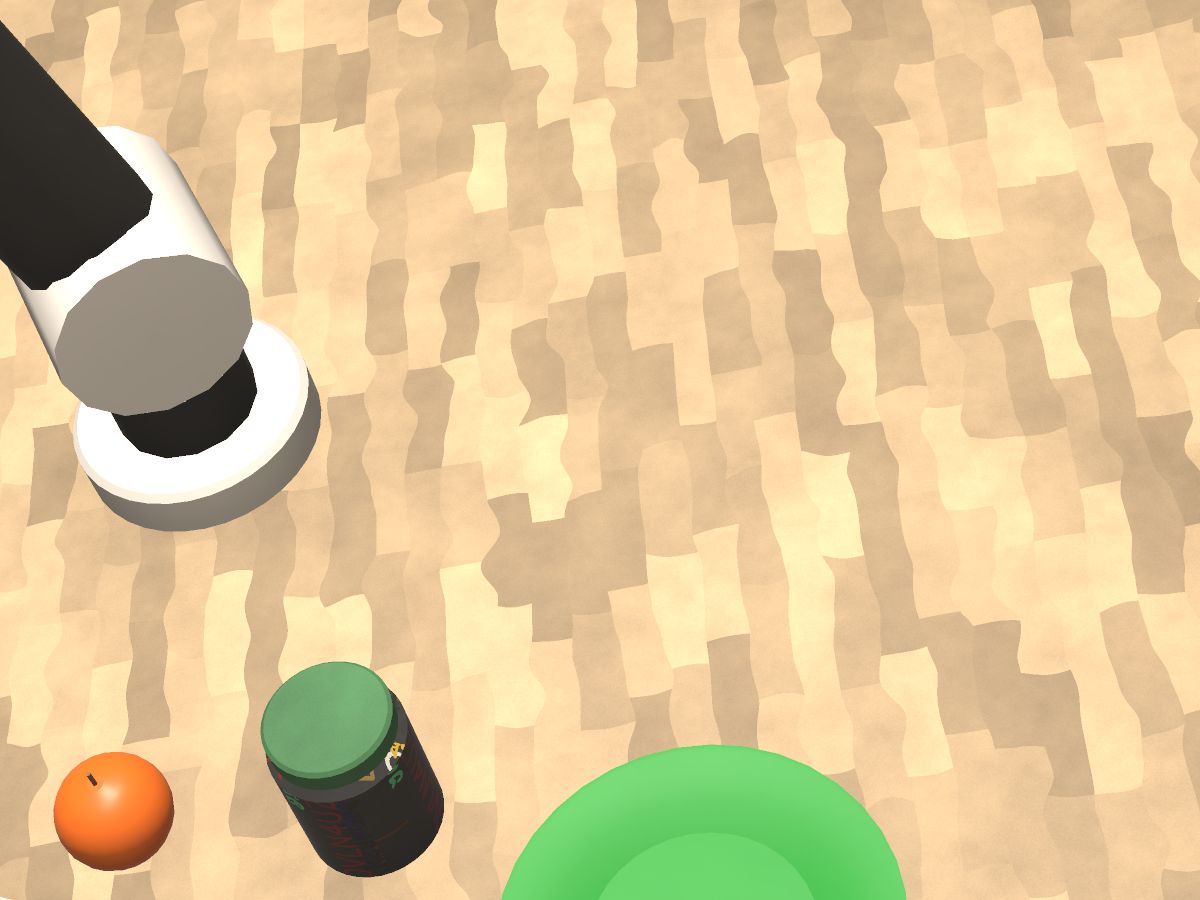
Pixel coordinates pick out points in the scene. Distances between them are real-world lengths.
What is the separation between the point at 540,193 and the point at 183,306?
0.309 metres

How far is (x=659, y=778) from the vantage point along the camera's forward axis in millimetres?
1191

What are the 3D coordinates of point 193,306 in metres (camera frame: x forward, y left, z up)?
(1.256, 0.217, 0.076)

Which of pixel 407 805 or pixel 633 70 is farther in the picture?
pixel 633 70

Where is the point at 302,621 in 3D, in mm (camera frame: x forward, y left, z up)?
(1313, 166, -96)

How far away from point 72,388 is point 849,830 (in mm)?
471

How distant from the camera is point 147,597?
4.409ft

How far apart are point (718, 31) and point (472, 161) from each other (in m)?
0.186

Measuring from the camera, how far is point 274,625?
4.313ft

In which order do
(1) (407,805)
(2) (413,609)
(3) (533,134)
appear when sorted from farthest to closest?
(3) (533,134) > (2) (413,609) > (1) (407,805)

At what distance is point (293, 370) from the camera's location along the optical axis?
1.384m

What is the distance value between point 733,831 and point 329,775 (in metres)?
0.205

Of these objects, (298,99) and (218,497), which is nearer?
(218,497)

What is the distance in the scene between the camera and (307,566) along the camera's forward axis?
133.6cm

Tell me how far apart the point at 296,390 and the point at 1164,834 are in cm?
55.3

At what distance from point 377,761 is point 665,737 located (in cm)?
16.6

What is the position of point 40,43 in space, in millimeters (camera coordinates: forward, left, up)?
(1674, 397, 289)

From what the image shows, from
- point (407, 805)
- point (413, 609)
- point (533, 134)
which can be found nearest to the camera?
point (407, 805)

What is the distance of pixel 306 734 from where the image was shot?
1140 millimetres

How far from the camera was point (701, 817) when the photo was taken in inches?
46.49

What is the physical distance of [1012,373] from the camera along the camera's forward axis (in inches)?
52.25

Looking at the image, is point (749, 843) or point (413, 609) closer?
point (749, 843)

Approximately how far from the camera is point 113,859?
120.2 centimetres
